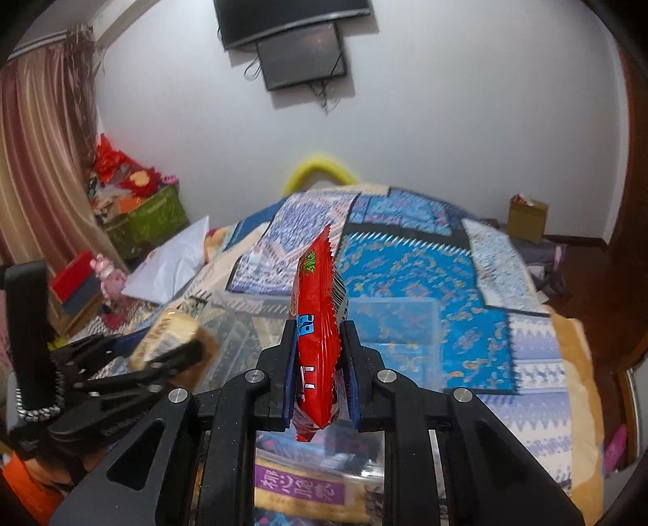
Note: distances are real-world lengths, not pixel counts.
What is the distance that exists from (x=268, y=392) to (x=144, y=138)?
1925mm

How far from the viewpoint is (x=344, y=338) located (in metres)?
0.099

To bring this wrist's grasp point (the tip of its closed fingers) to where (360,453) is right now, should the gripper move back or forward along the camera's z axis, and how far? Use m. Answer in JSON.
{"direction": "forward", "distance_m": 0.050}

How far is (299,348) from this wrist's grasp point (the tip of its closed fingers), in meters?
0.039

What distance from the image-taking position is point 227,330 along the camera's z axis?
35.2cm

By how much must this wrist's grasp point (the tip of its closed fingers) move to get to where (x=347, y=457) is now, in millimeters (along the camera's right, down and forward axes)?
(26, 134, 48)

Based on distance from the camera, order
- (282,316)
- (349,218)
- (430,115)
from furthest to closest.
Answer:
(430,115)
(349,218)
(282,316)

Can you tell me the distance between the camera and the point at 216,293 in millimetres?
404

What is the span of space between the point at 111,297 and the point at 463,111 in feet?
5.821

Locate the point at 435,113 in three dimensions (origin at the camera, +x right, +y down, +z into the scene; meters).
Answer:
(0.558, -0.726, 0.911)

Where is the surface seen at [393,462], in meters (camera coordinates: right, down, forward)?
(0.017, 0.044, 0.042)

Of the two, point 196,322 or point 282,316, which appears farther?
point 282,316

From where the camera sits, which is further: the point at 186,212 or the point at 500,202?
the point at 186,212

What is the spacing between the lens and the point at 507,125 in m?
0.814

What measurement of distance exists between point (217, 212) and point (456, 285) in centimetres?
155.9

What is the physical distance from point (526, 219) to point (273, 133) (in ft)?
4.292

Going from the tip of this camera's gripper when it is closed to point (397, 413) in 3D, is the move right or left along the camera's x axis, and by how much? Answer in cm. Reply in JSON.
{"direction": "right", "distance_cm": 2.0}

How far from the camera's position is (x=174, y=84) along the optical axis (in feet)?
3.320

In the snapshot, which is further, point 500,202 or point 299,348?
point 500,202

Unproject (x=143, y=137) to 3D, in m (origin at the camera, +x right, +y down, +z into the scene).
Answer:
(-1.205, -0.911, 1.256)

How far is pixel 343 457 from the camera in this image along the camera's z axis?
178 mm

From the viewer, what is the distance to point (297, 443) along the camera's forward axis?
0.644 feet

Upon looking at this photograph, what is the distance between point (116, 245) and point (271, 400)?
1807 millimetres

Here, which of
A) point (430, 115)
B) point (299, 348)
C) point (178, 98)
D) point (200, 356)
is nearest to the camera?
point (299, 348)

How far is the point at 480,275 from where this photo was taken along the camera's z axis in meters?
0.319

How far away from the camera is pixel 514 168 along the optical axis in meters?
0.936

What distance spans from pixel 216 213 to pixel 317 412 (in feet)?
5.509
